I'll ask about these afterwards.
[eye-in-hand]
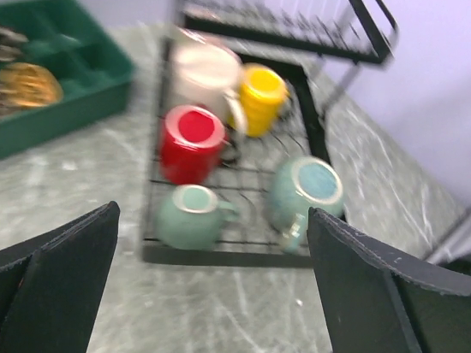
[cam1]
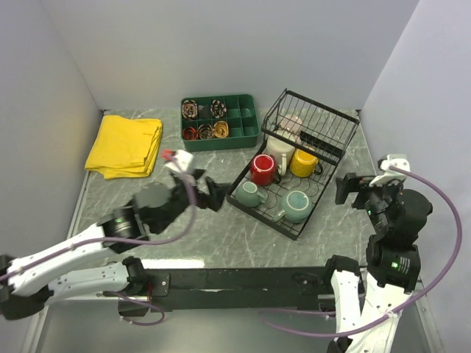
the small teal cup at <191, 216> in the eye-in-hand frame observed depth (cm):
40.5
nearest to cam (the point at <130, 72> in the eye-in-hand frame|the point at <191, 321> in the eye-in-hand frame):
point at <191, 321> in the eye-in-hand frame
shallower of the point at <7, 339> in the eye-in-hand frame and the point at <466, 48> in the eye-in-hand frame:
point at <7, 339> in the eye-in-hand frame
